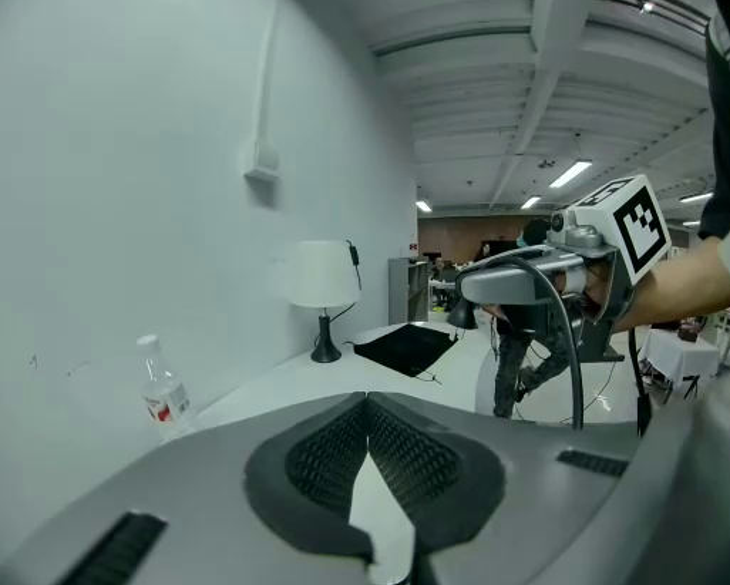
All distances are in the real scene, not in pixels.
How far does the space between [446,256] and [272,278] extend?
15.741 feet

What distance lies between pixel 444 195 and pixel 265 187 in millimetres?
4514

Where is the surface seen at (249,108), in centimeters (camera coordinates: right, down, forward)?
(-30.6, -48.7, 42.3)

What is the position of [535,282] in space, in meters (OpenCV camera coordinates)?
(0.133, -0.008, 0.141)

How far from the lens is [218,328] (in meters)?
0.434

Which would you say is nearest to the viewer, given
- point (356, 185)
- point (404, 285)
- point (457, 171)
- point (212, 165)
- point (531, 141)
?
point (212, 165)

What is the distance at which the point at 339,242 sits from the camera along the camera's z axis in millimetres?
558

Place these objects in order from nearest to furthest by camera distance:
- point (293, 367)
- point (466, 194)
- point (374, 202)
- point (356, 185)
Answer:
point (293, 367) → point (356, 185) → point (374, 202) → point (466, 194)

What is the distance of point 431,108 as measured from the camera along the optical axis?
1779mm

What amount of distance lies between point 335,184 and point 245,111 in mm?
439

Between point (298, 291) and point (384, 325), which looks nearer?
point (298, 291)

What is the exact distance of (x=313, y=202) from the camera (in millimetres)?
707

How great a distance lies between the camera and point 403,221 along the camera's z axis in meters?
1.700

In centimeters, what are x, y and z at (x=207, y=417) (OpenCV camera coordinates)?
(-33.9, 27.1, 36.3)

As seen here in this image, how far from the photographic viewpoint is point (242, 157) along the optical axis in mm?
441

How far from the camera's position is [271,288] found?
57.2 centimetres

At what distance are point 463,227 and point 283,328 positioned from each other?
16.273 ft

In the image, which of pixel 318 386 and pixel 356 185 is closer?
pixel 318 386

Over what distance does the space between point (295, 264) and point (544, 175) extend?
15.756 ft

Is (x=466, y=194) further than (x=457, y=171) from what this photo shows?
Yes

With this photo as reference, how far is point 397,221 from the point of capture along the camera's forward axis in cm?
155.3

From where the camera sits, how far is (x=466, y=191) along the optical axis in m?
4.055

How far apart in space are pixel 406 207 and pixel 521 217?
4.244 metres
